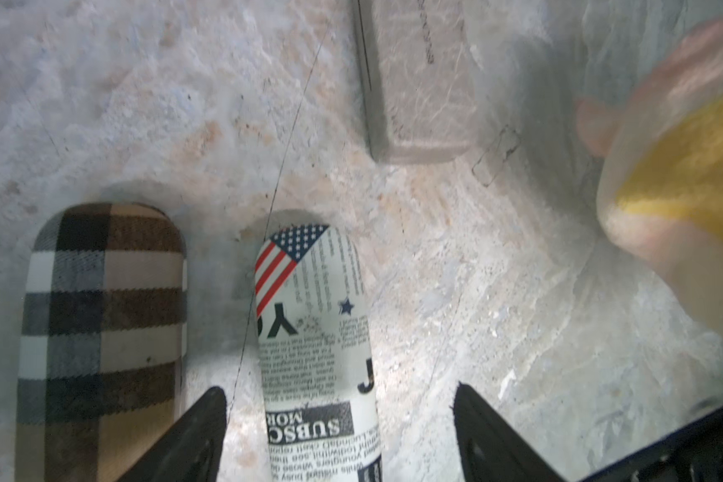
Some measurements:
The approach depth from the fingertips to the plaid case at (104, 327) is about 3.0 centimetres.
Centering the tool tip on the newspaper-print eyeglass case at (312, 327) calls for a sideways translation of 1.4 centimetres left.
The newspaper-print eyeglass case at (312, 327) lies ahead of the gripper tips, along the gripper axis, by 5.0 centimetres.
